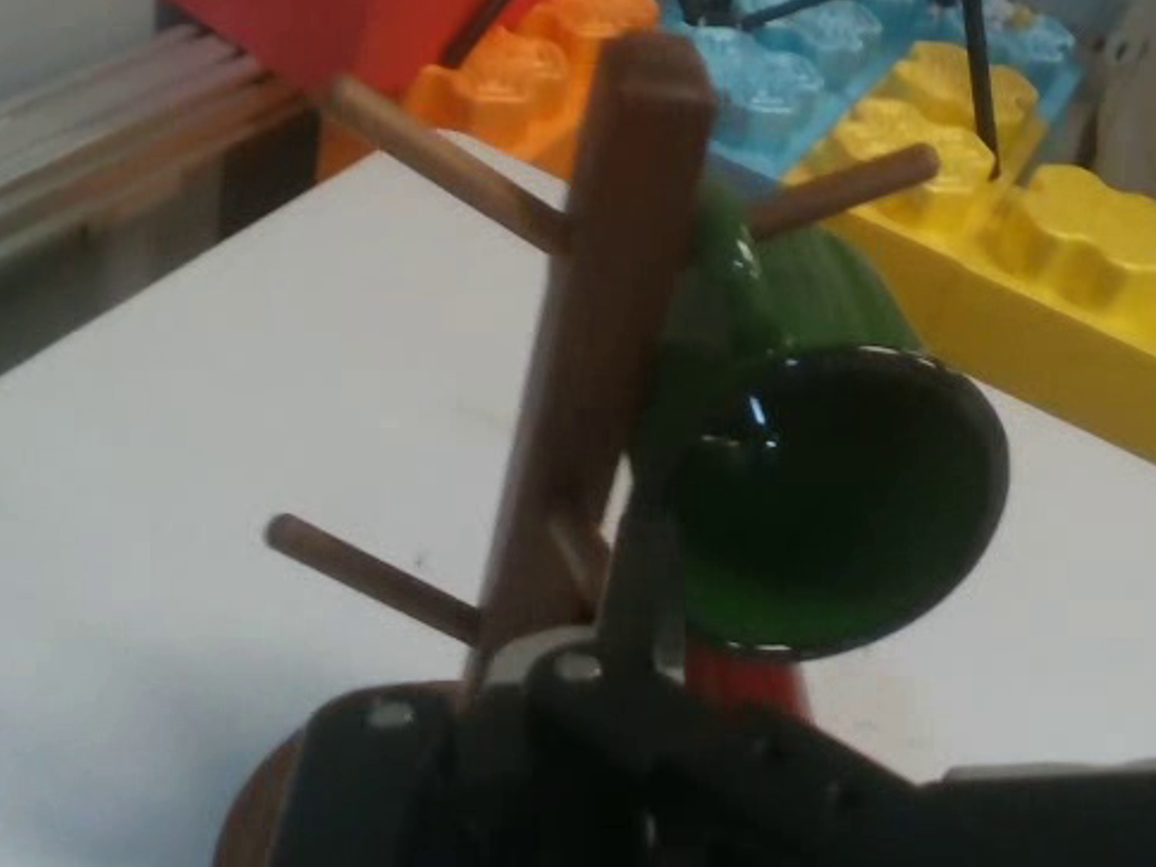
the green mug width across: 0.08m
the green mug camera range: 0.39m
